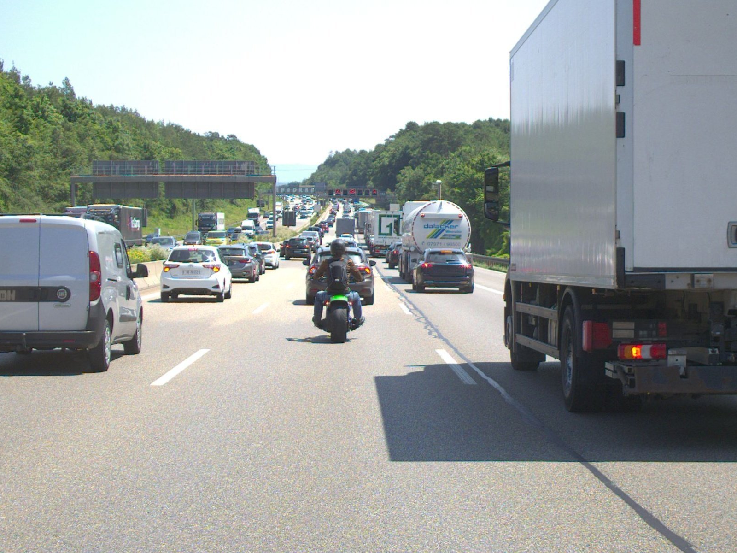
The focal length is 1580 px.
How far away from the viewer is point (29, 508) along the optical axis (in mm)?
9099

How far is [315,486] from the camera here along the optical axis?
398 inches

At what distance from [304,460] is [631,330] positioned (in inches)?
136

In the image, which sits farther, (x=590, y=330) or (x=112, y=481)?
(x=590, y=330)

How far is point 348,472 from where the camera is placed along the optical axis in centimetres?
1072

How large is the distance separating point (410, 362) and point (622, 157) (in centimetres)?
911

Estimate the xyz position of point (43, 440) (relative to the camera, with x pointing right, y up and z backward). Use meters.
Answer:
(-2.54, -1.27, -12.32)

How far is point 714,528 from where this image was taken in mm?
8675

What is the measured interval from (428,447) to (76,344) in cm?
700

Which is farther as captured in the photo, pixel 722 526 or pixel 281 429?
pixel 281 429

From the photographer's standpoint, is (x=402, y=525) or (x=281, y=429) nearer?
(x=402, y=525)

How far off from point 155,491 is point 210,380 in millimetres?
7994

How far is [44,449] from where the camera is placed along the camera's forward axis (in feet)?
38.7

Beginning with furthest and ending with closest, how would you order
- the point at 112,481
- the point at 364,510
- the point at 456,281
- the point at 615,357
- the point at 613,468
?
the point at 456,281 > the point at 615,357 > the point at 613,468 > the point at 112,481 > the point at 364,510

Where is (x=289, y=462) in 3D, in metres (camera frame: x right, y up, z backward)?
(-0.56, -1.30, -11.06)

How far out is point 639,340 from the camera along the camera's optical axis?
11.2 metres

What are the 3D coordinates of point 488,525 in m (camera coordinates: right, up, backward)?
(0.65, -1.35, -8.63)

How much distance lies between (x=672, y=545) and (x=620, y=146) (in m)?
4.54

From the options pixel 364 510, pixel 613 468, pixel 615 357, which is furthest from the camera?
pixel 615 357

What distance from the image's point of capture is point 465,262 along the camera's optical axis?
50802 millimetres

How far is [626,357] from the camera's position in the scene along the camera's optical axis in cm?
1347

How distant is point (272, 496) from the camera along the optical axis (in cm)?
967

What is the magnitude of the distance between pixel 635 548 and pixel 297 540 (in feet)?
5.72
